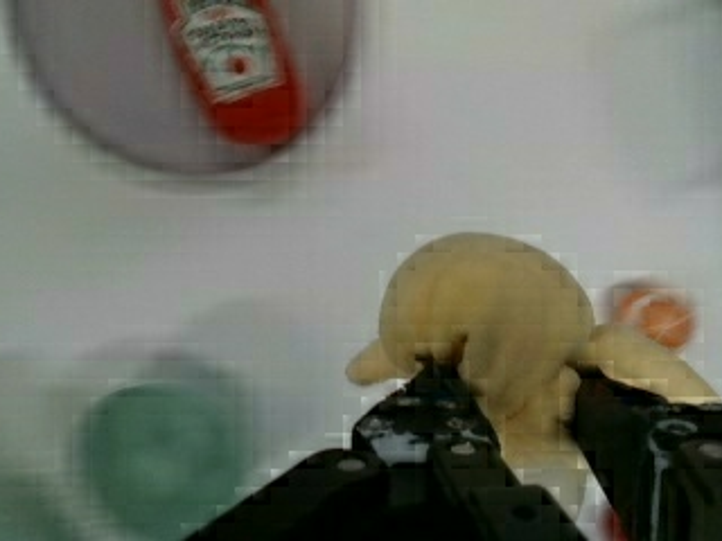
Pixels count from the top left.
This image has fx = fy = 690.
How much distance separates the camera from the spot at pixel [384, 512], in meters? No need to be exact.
0.10 m
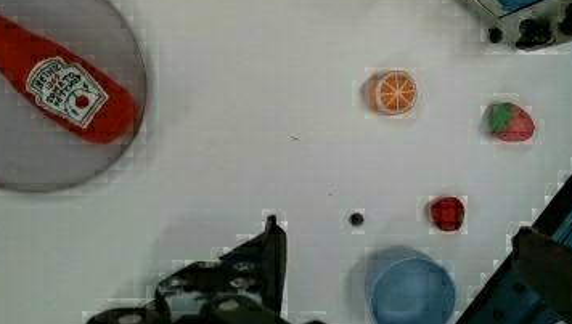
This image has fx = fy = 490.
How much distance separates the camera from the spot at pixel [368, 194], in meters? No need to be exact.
0.54 m
